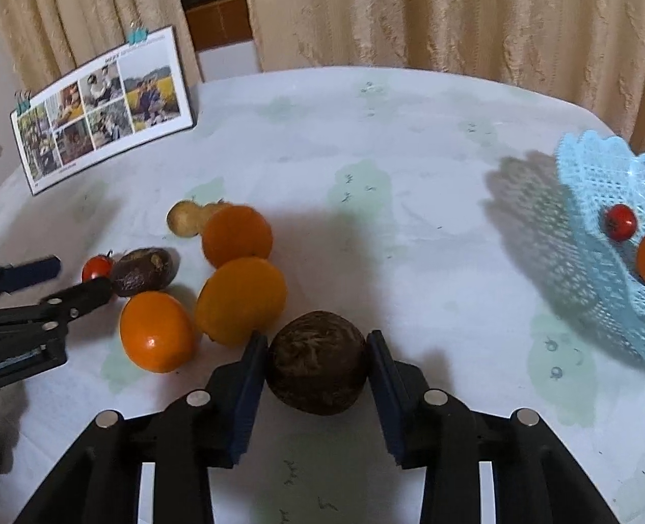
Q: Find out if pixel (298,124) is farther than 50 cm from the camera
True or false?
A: False.
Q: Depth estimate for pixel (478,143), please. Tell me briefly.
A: Pixel (478,143) sits 24.8 cm from the camera.
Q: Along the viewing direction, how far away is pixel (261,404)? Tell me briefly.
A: The camera depth at pixel (261,404) is 12.3 cm.
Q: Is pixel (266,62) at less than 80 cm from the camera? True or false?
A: True.
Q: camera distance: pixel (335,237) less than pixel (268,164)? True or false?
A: True.
